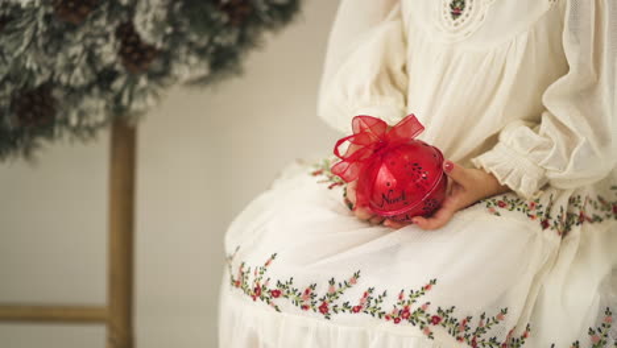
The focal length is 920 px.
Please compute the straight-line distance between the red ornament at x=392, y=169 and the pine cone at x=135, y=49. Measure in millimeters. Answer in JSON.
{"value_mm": 431}
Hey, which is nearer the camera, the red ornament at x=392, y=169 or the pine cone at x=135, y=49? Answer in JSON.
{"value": "red ornament"}
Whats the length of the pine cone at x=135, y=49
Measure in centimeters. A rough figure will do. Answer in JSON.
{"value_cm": 6}
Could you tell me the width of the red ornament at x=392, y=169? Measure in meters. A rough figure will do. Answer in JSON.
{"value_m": 0.10}
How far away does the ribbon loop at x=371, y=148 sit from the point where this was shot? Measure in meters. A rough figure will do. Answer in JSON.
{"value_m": 0.88}
